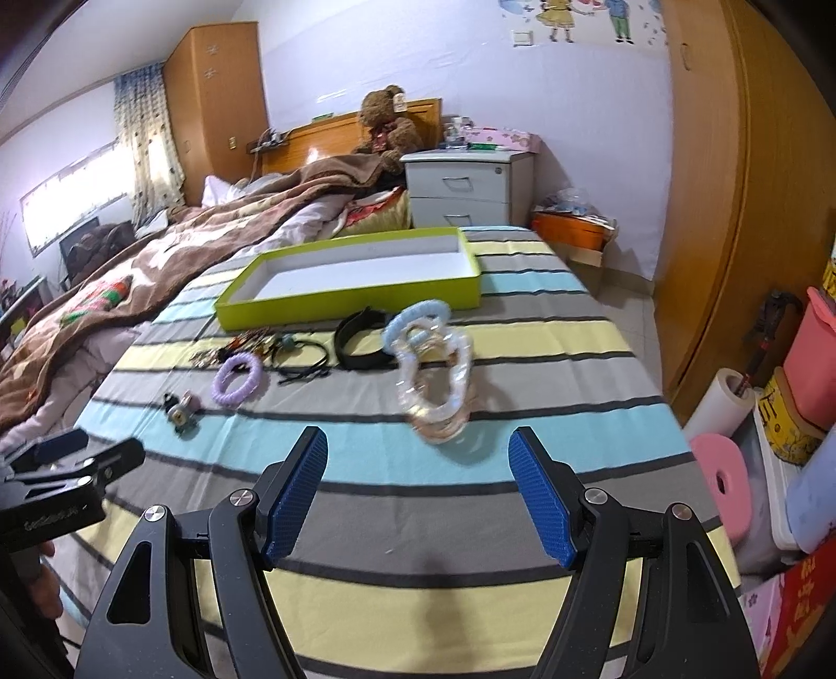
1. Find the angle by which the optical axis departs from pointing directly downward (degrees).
53°
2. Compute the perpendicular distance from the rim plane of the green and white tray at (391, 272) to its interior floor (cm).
3.1 cm
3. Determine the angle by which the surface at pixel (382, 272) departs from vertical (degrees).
89°
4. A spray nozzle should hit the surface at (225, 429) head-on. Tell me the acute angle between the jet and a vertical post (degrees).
0°
